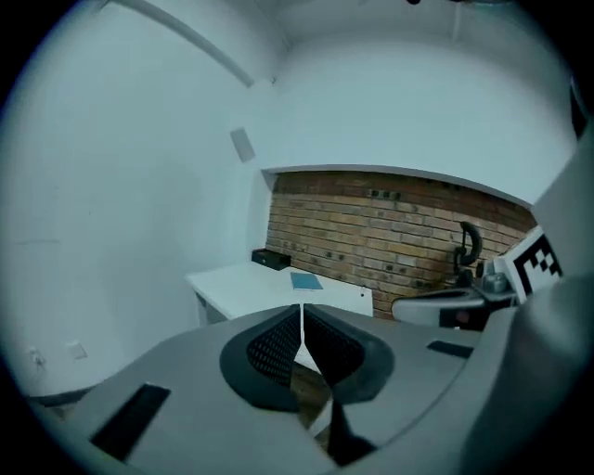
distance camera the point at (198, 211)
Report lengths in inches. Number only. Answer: 27.9
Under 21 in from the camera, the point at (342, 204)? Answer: no
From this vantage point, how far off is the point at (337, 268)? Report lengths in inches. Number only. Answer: 33.3
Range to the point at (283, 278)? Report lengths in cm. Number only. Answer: 76.5
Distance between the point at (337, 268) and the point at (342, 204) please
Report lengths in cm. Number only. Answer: 40.1
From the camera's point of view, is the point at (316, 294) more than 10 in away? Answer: yes
